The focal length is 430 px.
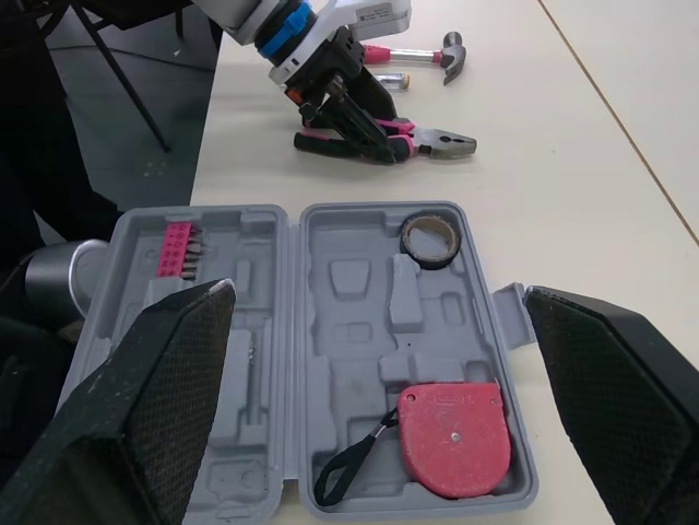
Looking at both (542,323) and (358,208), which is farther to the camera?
(358,208)

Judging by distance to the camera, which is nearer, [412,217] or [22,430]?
[22,430]

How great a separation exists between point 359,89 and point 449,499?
29.9 centimetres

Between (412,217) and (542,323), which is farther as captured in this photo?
(412,217)

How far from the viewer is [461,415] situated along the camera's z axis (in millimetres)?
227

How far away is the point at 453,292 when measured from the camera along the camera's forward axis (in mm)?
285

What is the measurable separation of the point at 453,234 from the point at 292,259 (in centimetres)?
11.5

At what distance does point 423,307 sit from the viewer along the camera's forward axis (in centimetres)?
27.8

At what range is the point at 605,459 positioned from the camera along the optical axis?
0.238ft

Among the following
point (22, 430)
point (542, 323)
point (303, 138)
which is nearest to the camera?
point (542, 323)

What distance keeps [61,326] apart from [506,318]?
341 millimetres

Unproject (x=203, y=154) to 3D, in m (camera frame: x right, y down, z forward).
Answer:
(-0.126, -0.096, 0.363)

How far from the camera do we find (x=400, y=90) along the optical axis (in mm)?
423

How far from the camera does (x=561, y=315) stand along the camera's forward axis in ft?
0.280

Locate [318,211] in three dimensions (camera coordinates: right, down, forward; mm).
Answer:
(-23, -39, 306)

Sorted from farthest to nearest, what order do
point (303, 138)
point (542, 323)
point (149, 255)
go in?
point (303, 138) > point (149, 255) > point (542, 323)

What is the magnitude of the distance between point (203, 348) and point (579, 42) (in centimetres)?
58.4

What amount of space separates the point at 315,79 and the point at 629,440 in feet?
1.005

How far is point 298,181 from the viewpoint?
348mm

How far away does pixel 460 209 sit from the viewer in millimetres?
306

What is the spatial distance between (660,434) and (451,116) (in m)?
0.387

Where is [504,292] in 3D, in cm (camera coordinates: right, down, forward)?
(9.6, 1.6, 26.6)

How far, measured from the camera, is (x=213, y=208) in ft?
0.993
